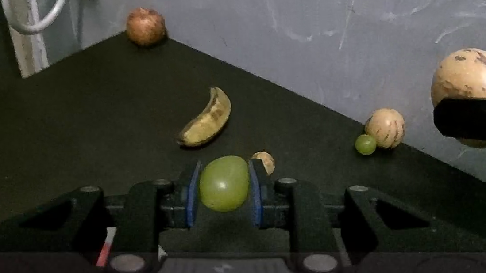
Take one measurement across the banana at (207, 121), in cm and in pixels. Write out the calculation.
Actual size ≈ 3.0 cm
Opposite edges: (198, 115), (220, 130)
Size in pixels = √((220 − 198)² + (130 − 115)²) = 27 px
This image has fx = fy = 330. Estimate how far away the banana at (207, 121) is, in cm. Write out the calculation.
Distance from the camera = focal length × actual size ÷ size in pixels = 330 × 3.0 ÷ 27 = 36.7 cm
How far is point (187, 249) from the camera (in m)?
0.26
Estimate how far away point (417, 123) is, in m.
0.38
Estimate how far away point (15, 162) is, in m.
0.31
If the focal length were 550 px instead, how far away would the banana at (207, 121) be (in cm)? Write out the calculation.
Distance from the camera = focal length × actual size ÷ size in pixels = 550 × 3.0 ÷ 27 = 61.1 cm
